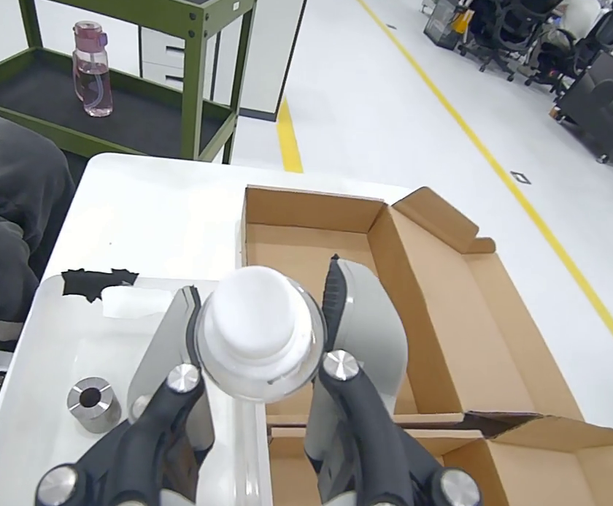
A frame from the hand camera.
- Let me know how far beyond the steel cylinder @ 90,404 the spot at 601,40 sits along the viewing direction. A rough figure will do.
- about 10 feet
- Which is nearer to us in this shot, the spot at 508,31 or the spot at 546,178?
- the spot at 546,178
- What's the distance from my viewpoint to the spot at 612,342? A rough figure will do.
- about 5 feet
